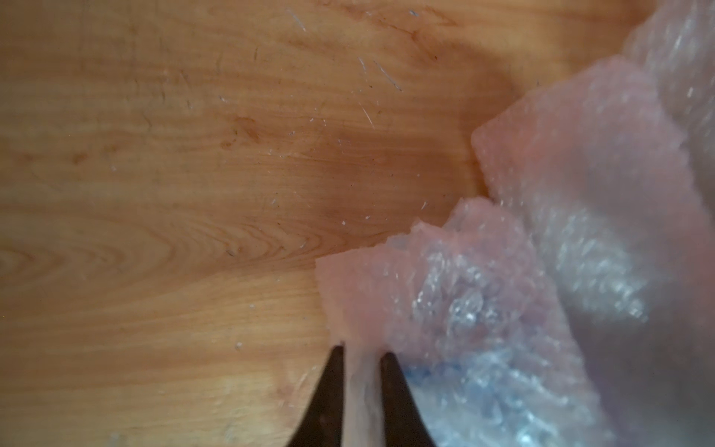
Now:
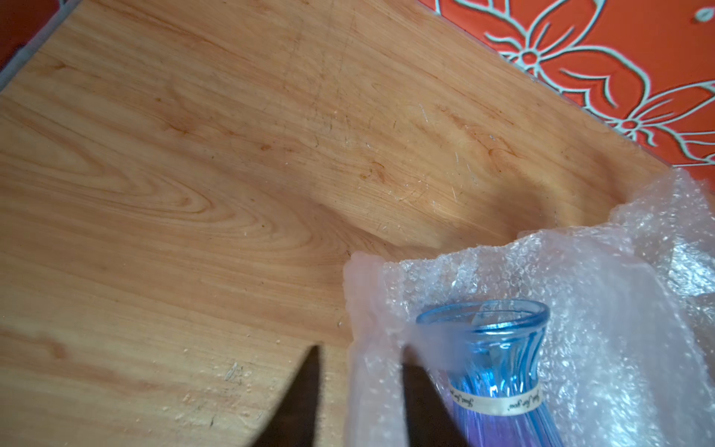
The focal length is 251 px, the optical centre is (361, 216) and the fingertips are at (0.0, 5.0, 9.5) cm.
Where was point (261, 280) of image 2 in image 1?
[120, 326]
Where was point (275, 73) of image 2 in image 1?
[66, 52]
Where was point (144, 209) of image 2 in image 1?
out of view
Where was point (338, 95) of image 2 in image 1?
[163, 46]
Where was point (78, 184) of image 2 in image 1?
out of view
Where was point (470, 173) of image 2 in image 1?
[389, 79]
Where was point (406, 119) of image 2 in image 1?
[272, 39]
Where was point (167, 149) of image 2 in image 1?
out of view
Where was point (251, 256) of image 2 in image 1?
[99, 301]
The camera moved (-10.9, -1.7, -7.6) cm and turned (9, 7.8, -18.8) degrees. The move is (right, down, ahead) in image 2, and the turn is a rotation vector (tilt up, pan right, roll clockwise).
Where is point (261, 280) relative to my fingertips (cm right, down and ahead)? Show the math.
In image 1: (120, 326)
Lens distortion: small
With the camera's turn undone = (120, 326) rotated by (-9, -7.8, 18.8) degrees = (-14, 286)
Parallax in x = -14 - 261 = -275 px
Pixels from centre = -14 - 361 = -375 px
Depth = (focal length * move right - pixels from centre * move ahead) / parallax = (251 * (-10.9) - (-375) * (-7.6)) / (-275) = (-2735.9 - 2850) / (-275) = -5585.9 / (-275) = 20.3 cm
Right of the camera: about -8.1 cm
Down from the camera: about 4.9 cm
From the fingertips = (right, down, depth) - fingertips = (-8.1, 4.9, 20.3) - (0.0, 5.0, 9.5) = (-8.1, -0.1, 10.8) cm
Between the fingers? no
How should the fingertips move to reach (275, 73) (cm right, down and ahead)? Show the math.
In image 1: (66, 52)
Lens distortion: small
With the camera's turn undone = (66, 52) rotated by (-9, -7.8, 18.8) degrees = (86, -9)
Parallax in x = 86 - 275 = -189 px
Pixels from centre = 86 - 361 = -275 px
Depth = (focal length * move right - pixels from centre * move ahead) / parallax = (251 * (-10.9) - (-275) * (-7.6)) / (-189) = (-2735.9 - 2090) / (-189) = -4825.9 / (-189) = 25.5 cm
Right of the camera: about -8.8 cm
Down from the camera: about -13.6 cm
From the fingertips = (right, down, depth) - fingertips = (-8.8, -13.6, 25.5) - (0.0, 5.0, 9.5) = (-8.8, -18.6, 16.0) cm
Between the fingers? no
